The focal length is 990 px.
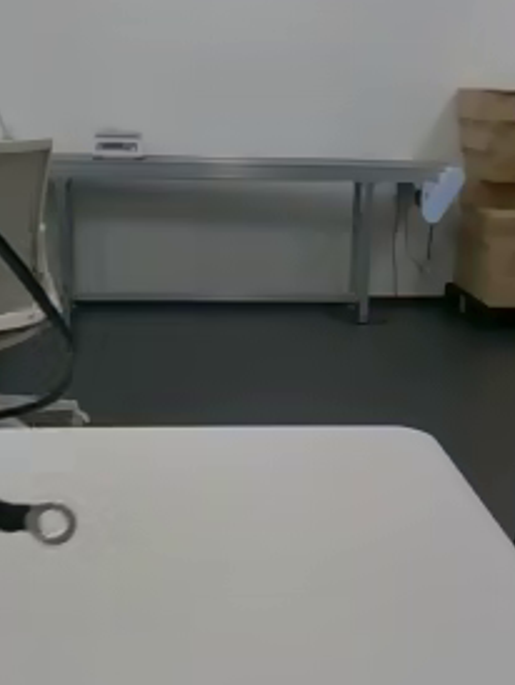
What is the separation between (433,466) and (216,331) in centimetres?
376.1

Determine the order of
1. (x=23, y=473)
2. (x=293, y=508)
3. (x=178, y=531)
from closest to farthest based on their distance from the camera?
(x=178, y=531) < (x=293, y=508) < (x=23, y=473)

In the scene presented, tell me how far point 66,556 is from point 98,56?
4528 mm

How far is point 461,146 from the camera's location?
16.916 feet

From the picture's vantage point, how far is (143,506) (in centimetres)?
97.0

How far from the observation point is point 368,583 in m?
0.807

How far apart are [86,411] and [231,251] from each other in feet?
5.862

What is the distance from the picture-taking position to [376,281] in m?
5.328

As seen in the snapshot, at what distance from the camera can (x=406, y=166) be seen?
5001 mm

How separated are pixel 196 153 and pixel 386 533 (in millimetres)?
4397

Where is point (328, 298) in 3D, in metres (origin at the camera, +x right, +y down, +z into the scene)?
(0.379, -0.219, 5.261)

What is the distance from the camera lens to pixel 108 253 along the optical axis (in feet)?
16.931

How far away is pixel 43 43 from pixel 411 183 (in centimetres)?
193.8

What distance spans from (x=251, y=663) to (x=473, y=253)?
4507mm

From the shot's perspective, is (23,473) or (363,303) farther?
(363,303)

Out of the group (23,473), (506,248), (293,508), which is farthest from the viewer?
(506,248)

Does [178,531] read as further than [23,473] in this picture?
No

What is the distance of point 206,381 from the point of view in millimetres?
4030

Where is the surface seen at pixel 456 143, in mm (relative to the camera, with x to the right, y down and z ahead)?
(1027, -1010, 5199)

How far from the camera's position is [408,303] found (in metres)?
5.471

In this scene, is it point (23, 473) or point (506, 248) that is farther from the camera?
point (506, 248)

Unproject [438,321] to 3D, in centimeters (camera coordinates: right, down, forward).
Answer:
(95.4, -10.3, 520.0)

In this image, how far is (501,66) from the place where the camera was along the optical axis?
5.147m
